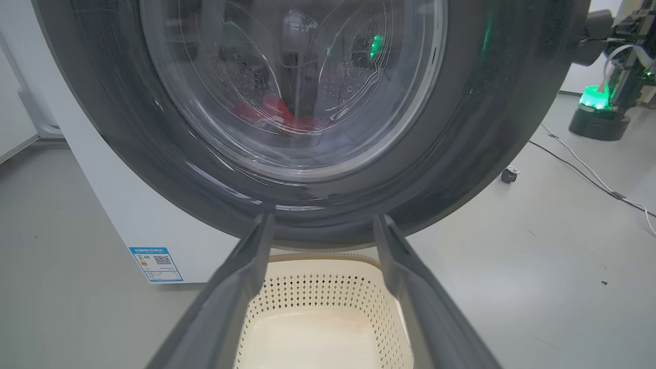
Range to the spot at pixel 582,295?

0.599 m

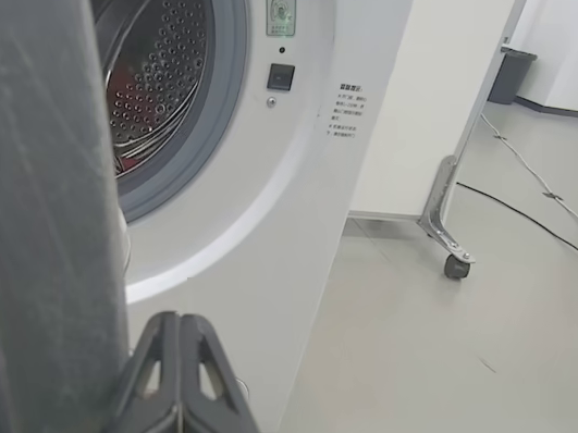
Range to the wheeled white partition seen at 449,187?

1.373 m

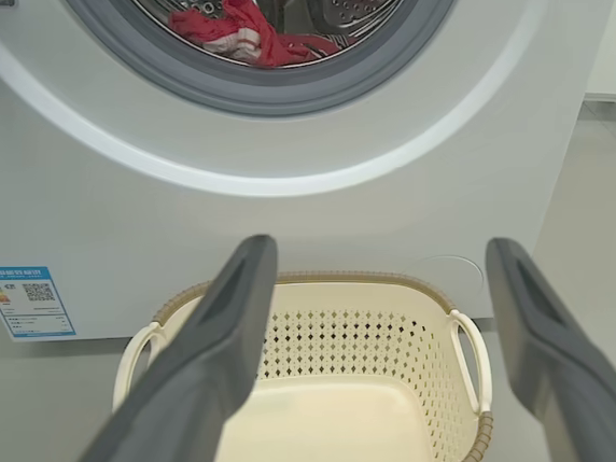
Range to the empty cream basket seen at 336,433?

0.559 m

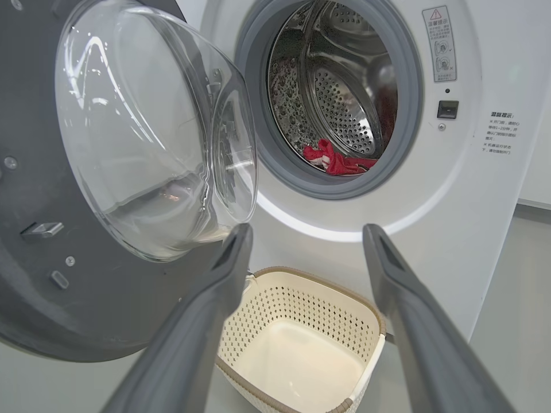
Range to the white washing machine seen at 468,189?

0.344 m

